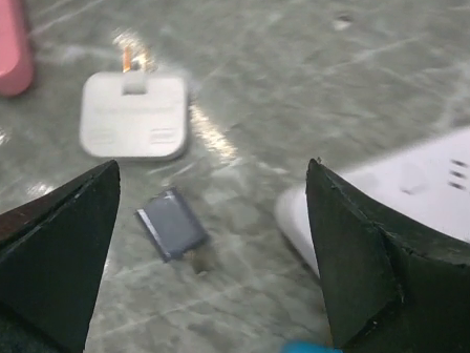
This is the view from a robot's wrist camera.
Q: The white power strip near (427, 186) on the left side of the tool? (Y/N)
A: N
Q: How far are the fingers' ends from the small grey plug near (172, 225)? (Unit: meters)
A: 0.089m
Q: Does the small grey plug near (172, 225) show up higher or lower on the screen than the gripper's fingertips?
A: Lower
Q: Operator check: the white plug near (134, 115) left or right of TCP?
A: Left
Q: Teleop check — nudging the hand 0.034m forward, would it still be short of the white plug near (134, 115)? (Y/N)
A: Y
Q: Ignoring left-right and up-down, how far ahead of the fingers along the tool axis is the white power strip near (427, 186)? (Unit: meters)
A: 0.033m
